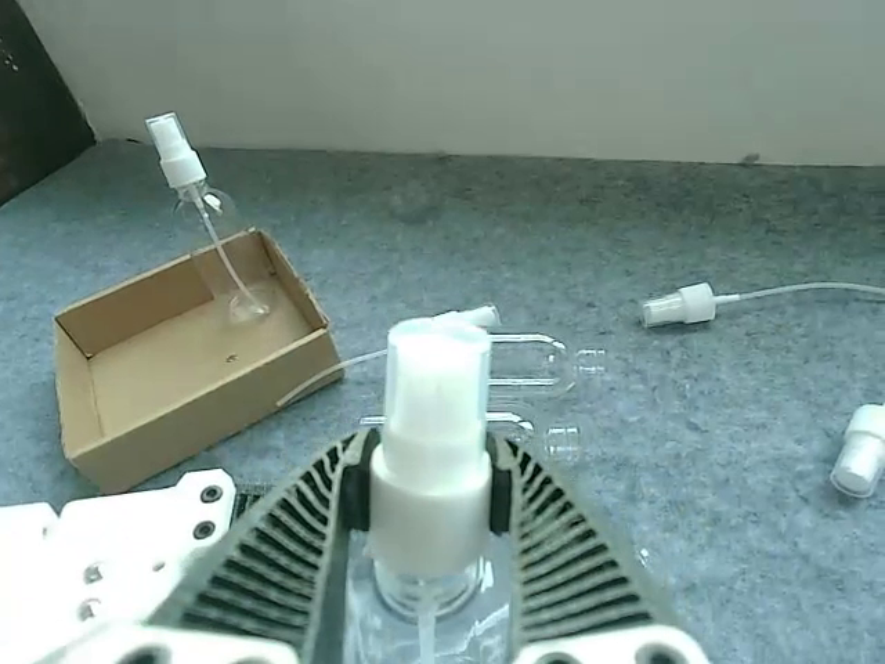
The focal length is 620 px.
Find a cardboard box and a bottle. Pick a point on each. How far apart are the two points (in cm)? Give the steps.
Cardboard box: pixel (158, 379), depth ≈ 41.9 cm
Bottle: pixel (228, 266), depth ≈ 41.5 cm
Offset across the image ≈ 9.0 cm
Depth offset = 41.9 − 41.5 = 0.4 cm
Distance = √(offset across the image² + depth offset²) = √(9.0² + 0.4²) = 9.0 cm
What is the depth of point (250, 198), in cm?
58.3
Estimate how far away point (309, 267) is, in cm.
48.7
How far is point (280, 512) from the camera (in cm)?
10.0
